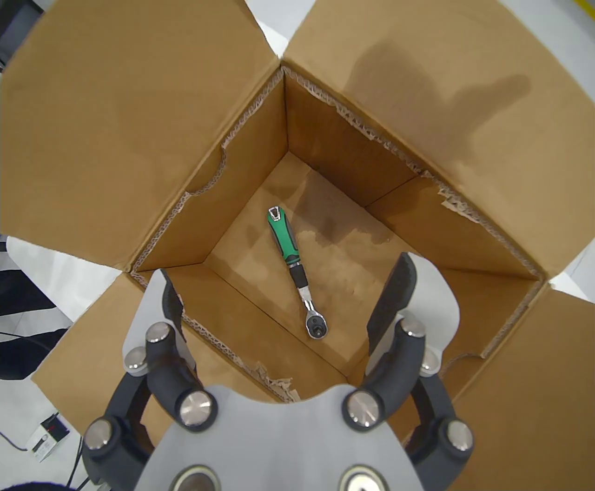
Let me know the depth of the box located at (326, 140).
(1) 46.7 cm
(2) 24.2 cm
(3) 172.9 cm
(4) 89.8 cm
Answer: (2) 24.2 cm
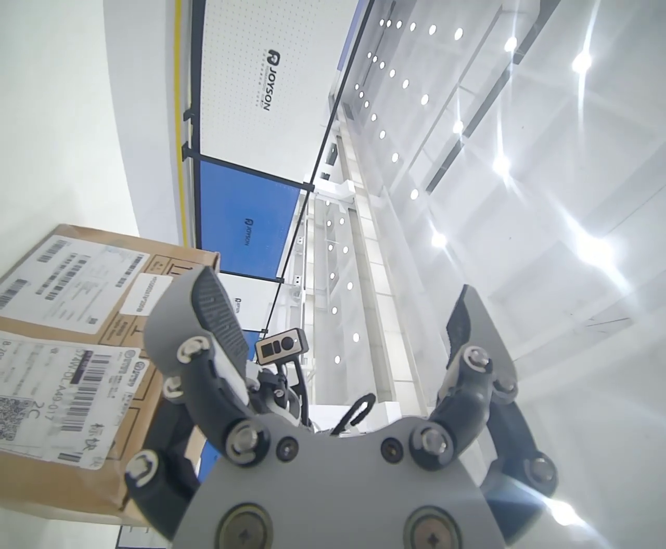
Let me know the depth of the surface at (320, 29).
(1) 255.4 cm
(2) 159.1 cm
Answer: (2) 159.1 cm
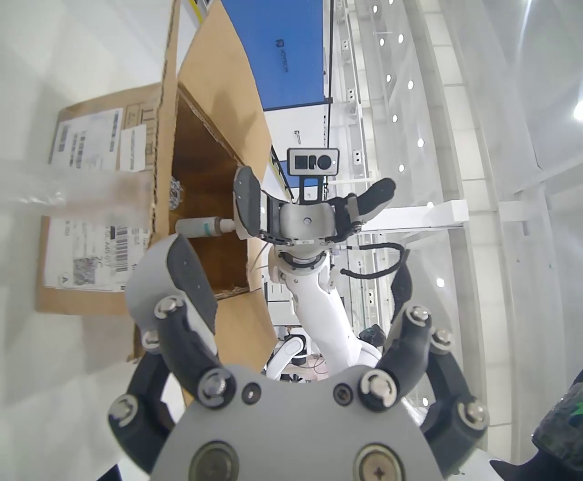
Let me know the depth of the pale bottle located at (200, 226).
(1) 22.1 cm
(2) 41.6 cm
(3) 78.3 cm
(4) 11.7 cm
Answer: (2) 41.6 cm
